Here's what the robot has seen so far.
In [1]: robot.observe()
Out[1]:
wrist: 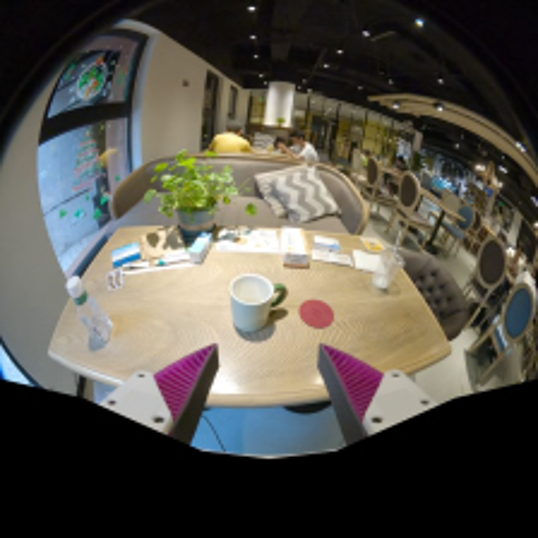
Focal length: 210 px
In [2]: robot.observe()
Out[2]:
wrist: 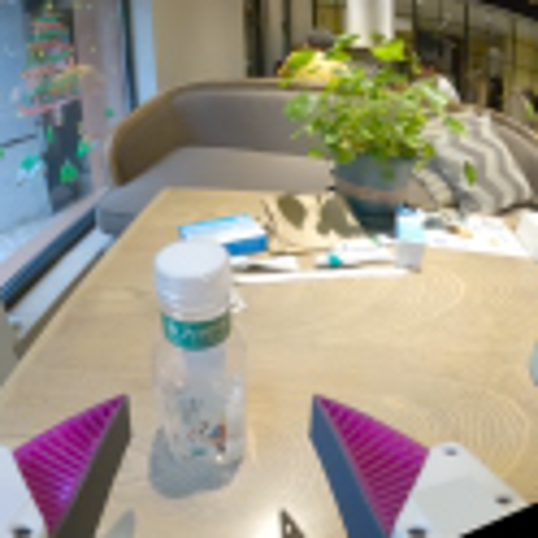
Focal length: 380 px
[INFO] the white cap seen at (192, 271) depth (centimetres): 19
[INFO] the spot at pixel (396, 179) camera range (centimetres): 55
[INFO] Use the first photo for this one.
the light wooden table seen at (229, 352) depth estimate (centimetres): 40
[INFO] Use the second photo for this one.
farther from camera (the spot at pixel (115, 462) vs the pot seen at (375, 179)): pot seen at (375, 179)
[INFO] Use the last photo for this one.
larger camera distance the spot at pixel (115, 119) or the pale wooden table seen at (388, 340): spot at pixel (115, 119)
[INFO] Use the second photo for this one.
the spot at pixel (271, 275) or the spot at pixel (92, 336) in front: spot at pixel (92, 336)
